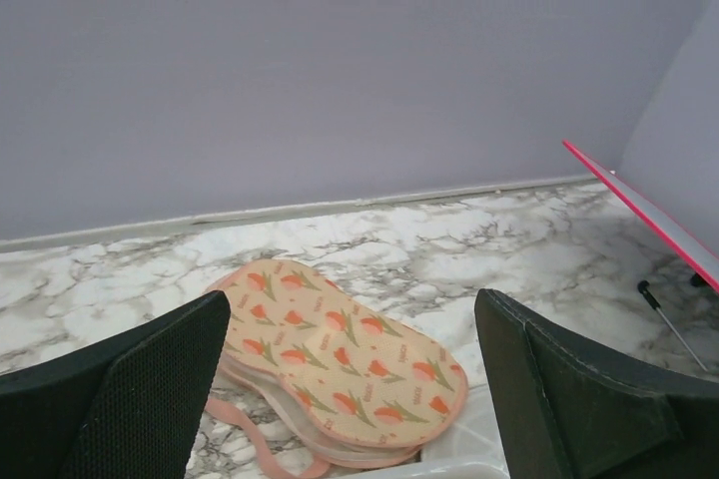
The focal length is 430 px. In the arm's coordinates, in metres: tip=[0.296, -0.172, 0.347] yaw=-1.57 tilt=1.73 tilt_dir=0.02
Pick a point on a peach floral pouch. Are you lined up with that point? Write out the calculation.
Peach floral pouch: pixel (360, 383)
Where the gripper would land if lowered vertically: below the picture
Offset right in the picture ≈ 0.027 m
Offset up in the picture ≈ 0.157 m
Picture right, in the arm's axes = (cos(yaw), sin(yaw)) = (cos(-1.57), sin(-1.57)) = (0.001, -1.000)
Picture up, in the arm's axes = (-sin(yaw), cos(yaw)) = (1.000, 0.001)
Move = offset right × picture right + offset up × picture up = 0.027 × (0.001, -1.000) + 0.157 × (1.000, 0.001) = (0.157, -0.027) m
Target = tip + move = (0.296, -0.172) + (0.157, -0.027) = (0.453, -0.199) m
Length of the move = √(0.157² + (-0.027)²) = 0.159 m
Lined up (within 0.02 m)? 0.159 ≥ 0.02, so no
